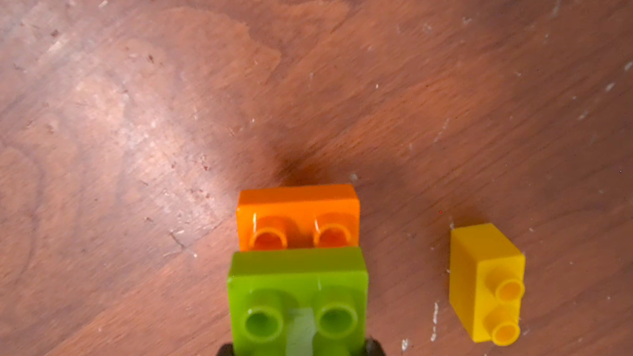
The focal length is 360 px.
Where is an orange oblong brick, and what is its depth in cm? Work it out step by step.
Pixel: (312, 215)
Endpoints: (237, 219), (359, 215)
Span in pixels = √((359 - 237)² + (219 - 215)²) = 122 px
Actual span ≈ 3.3 cm
Depth = focal length × actual span / span in pixels = 360 × 3.3 / 122 = 9.7 cm
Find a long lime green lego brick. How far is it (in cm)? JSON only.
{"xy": [305, 276], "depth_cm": 8.0}
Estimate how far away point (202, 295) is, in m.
0.13
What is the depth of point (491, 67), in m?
0.11
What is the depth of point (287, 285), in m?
0.08
